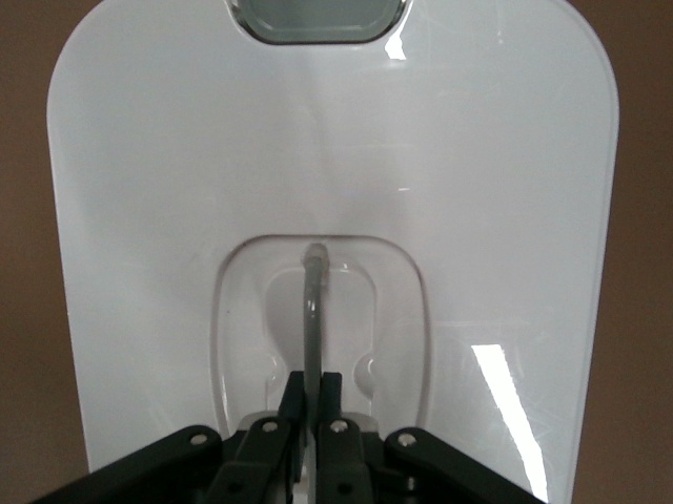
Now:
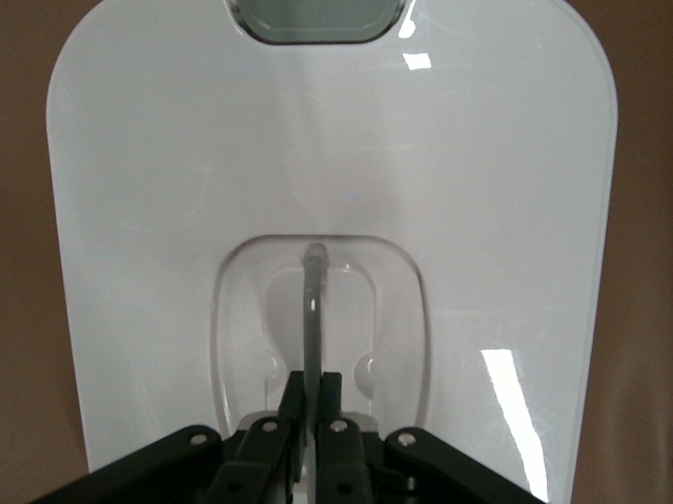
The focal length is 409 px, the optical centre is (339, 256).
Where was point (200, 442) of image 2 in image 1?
on the gripper
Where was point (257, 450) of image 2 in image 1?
on the gripper
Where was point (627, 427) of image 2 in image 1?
out of view
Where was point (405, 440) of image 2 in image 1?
on the gripper
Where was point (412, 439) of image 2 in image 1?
on the gripper
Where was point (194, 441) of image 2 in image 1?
on the gripper
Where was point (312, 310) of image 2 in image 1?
moved
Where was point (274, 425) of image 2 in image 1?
on the gripper
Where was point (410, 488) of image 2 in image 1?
on the gripper
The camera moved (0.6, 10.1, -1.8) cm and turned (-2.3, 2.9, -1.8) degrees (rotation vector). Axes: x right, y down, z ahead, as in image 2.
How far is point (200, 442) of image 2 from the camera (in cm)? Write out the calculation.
Same point in image 1: it moves with the camera, so can't triangulate
Depth by eye ~ 10.9 cm
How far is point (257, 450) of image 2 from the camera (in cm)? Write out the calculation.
Same point in image 1: it moves with the camera, so can't triangulate
Depth by eye ~ 10.5 cm
